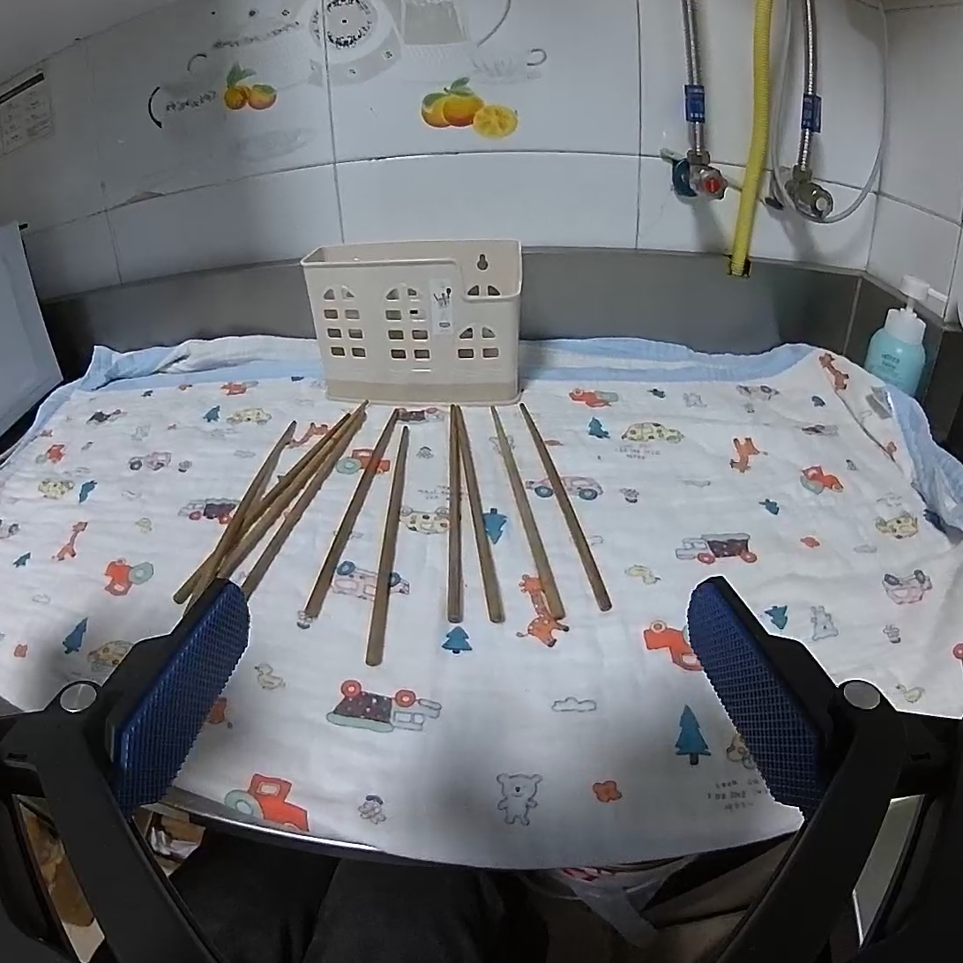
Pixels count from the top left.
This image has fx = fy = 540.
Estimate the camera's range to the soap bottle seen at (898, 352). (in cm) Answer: 41.4 cm
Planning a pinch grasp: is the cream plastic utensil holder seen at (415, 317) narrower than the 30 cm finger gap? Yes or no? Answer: Yes
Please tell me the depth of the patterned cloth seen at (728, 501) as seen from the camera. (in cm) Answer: 37.5 cm
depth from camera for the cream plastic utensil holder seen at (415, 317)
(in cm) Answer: 46.9 cm
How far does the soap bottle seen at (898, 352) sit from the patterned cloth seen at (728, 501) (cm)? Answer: 27.4 cm
